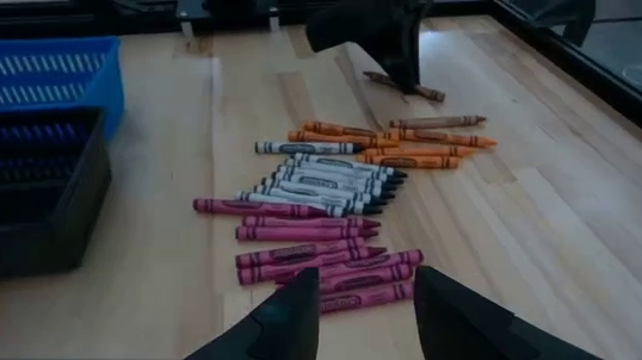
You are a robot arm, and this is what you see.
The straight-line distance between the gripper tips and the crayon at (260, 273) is 12.8 centimetres.
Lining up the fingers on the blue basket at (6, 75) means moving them 29.2 centimetres to the left and 5.3 centimetres up.
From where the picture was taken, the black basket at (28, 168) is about 27.4 centimetres away.
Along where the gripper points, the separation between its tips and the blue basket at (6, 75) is 25.9 centimetres.
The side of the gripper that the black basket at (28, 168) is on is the left.
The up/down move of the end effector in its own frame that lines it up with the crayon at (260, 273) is 5.5 centimetres down.
